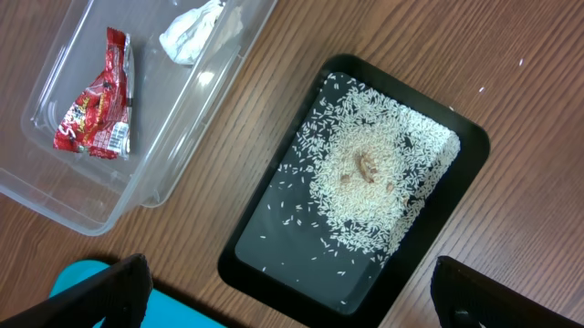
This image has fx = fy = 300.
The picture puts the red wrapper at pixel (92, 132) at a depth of 12.0 inches.
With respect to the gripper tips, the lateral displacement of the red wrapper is 8.1 inches left.
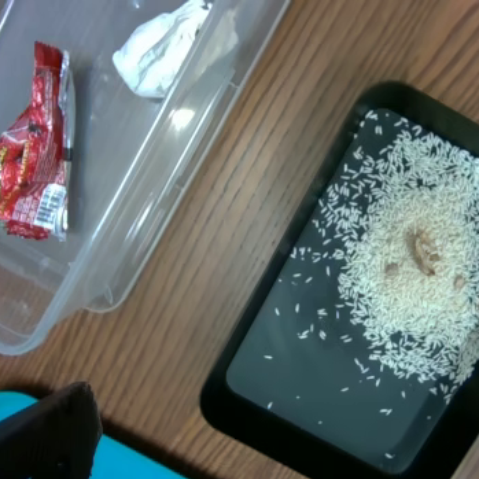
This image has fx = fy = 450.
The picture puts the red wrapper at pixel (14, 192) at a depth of 12.0 inches.
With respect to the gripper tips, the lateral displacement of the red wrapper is 8.0 inches left.
